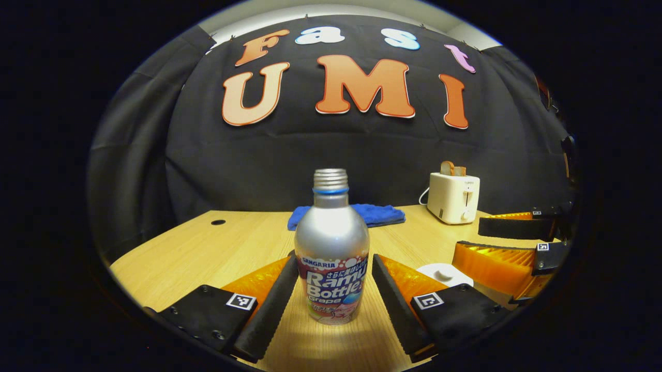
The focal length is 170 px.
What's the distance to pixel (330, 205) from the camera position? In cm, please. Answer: That's 12.0 cm.
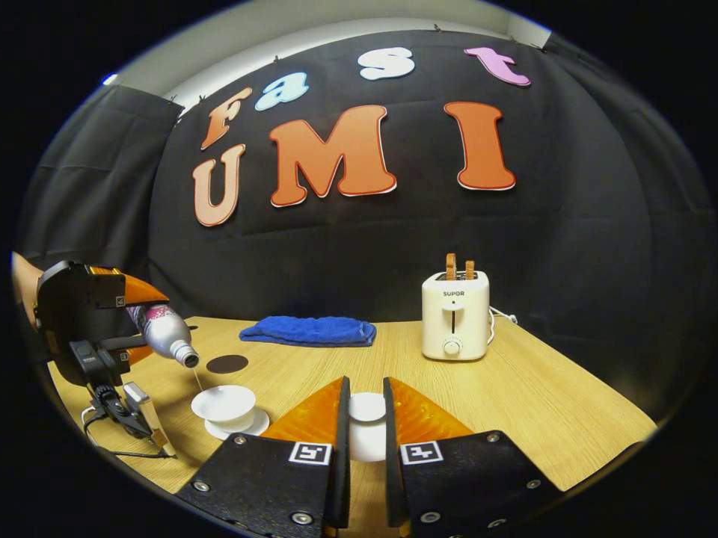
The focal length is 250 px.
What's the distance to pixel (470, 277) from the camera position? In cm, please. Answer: That's 38.9 cm.
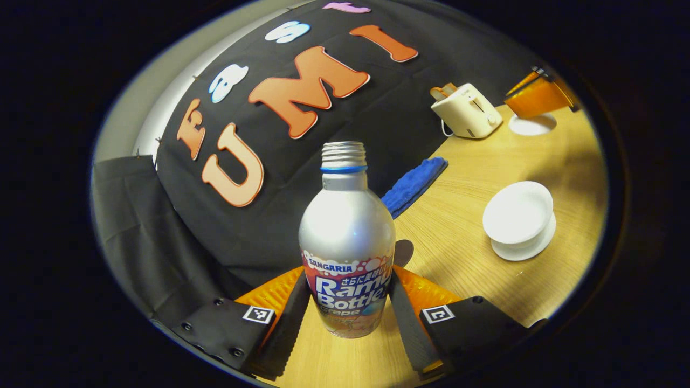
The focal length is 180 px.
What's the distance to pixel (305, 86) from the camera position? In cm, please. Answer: That's 43.4 cm.
